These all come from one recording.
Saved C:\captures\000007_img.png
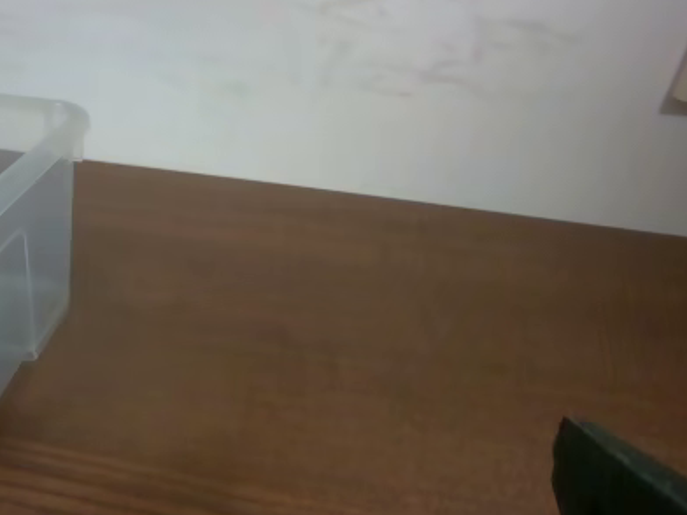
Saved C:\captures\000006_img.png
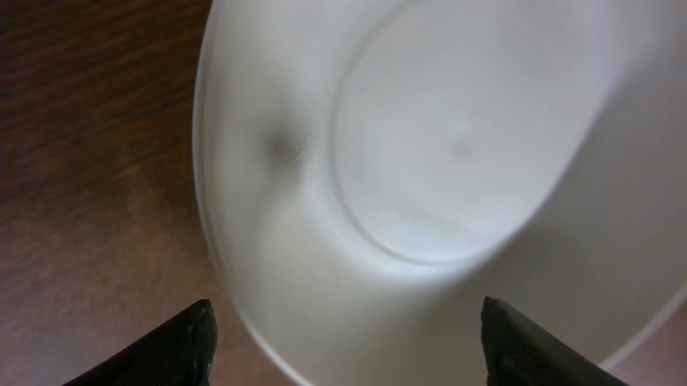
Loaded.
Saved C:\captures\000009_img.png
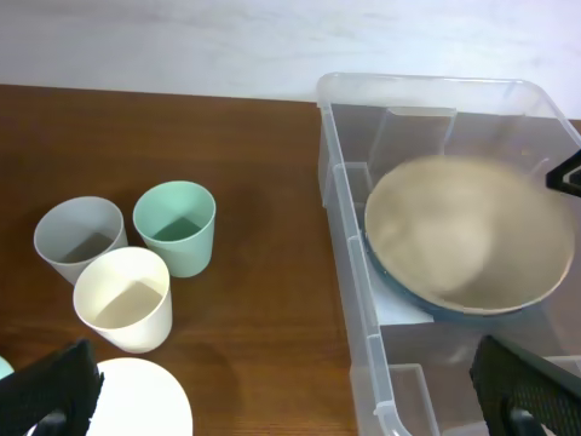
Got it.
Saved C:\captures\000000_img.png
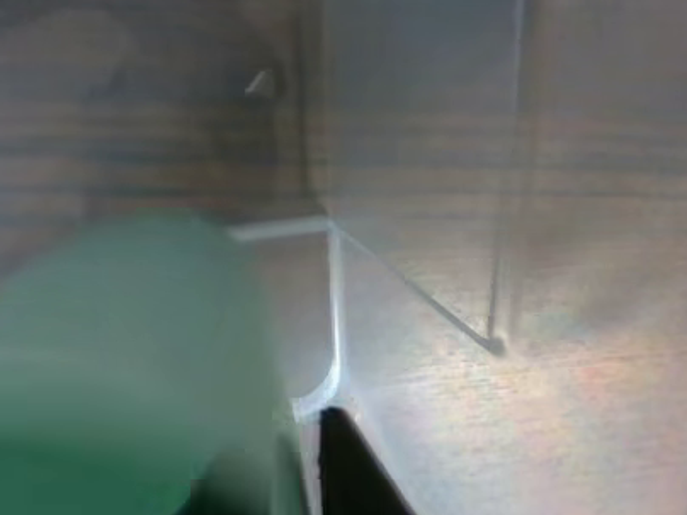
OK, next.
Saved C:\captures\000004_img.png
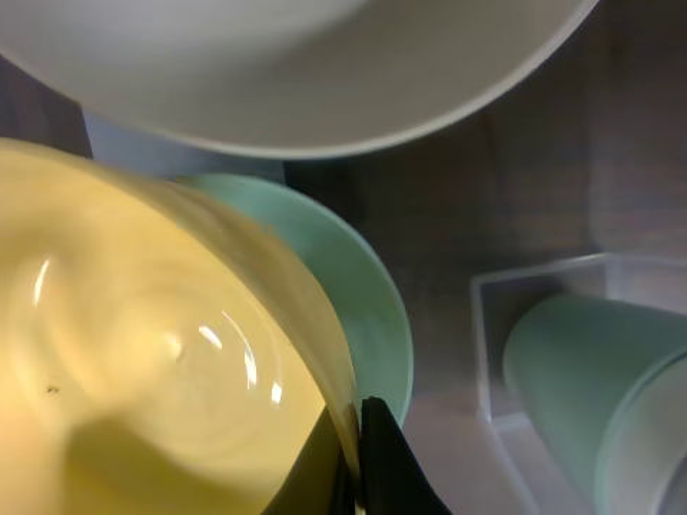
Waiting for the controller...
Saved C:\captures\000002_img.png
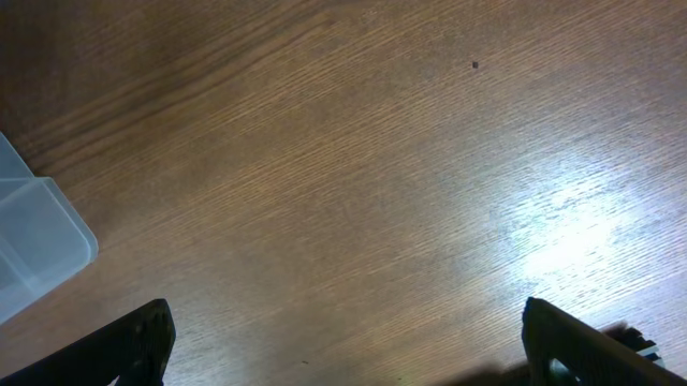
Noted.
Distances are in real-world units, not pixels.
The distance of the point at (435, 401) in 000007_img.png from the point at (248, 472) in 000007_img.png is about 0.131 metres.
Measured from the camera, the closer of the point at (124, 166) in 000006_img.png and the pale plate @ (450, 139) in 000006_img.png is the point at (124, 166) in 000006_img.png.
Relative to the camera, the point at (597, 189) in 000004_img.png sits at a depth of 0.209 metres.
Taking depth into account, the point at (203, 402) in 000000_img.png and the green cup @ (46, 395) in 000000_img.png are 0.054 metres apart.
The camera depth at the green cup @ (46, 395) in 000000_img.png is 0.185 metres.
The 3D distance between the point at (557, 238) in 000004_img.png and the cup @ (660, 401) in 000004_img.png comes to 0.105 metres.
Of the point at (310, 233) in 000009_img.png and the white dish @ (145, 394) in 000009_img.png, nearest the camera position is the white dish @ (145, 394) in 000009_img.png.
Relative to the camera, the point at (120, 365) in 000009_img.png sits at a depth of 0.320 metres.
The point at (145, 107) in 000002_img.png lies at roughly 0.258 metres from the camera.
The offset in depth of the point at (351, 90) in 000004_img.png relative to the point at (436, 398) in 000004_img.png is -0.065 metres.
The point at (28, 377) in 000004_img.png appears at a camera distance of 0.132 metres.
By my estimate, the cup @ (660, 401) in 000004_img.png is 0.119 metres from the camera.
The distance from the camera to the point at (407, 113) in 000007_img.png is 0.596 metres.
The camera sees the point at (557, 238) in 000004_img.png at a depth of 0.211 metres.
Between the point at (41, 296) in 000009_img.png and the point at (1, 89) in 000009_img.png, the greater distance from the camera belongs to the point at (1, 89) in 000009_img.png.
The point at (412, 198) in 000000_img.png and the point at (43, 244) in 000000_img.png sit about 0.122 metres from each other.
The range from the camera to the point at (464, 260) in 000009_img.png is 0.441 metres.
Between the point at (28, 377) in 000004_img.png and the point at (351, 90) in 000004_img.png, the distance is 0.129 metres.
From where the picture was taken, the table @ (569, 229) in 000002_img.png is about 0.268 metres away.
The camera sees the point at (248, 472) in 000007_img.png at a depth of 0.293 metres.
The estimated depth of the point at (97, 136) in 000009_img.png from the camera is 0.554 metres.
